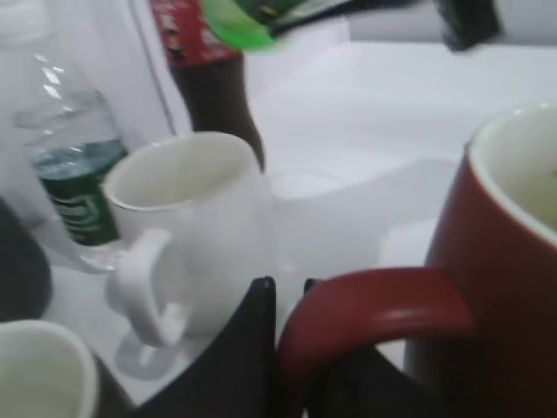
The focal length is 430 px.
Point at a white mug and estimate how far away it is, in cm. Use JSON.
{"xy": [207, 217], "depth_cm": 20.3}
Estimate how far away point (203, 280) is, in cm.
21.5
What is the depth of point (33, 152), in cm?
24.8
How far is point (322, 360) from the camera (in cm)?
7.6
